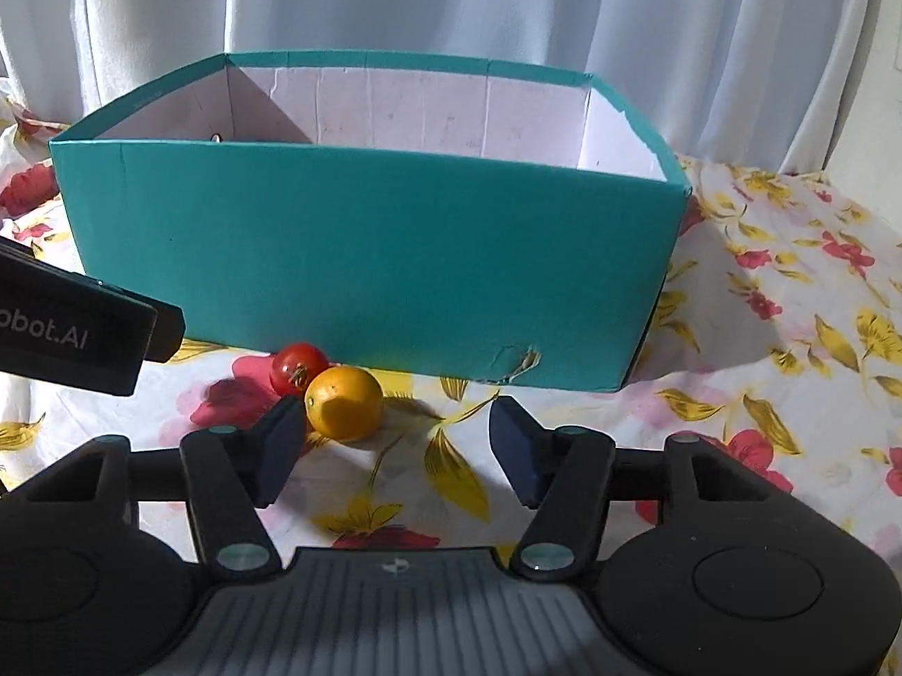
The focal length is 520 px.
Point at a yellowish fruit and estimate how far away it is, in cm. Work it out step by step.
Location: (344, 397)
Endpoints: (343, 365), (343, 442)
Size in the image = 442 - 365 = 77 px
Physical size ≈ 3.0 cm
Depth = focal length · physical size / size in the image = 520 · 3.0 / 77 = 20.3 cm
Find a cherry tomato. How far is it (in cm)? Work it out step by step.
Location: (298, 363)
Endpoints: (274, 389), (315, 347)
Size in the image = √((315 - 274)² + (389 - 347)²) = 59 px
Physical size ≈ 2.6 cm
Depth = focal length · physical size / size in the image = 520 · 2.6 / 59 = 22.9 cm
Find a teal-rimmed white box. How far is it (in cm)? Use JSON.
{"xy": [479, 220], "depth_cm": 18.8}
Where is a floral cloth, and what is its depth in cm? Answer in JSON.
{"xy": [794, 341], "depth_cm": 25.5}
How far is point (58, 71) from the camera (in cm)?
44.8
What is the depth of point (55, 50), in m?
0.433
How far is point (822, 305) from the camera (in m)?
0.286
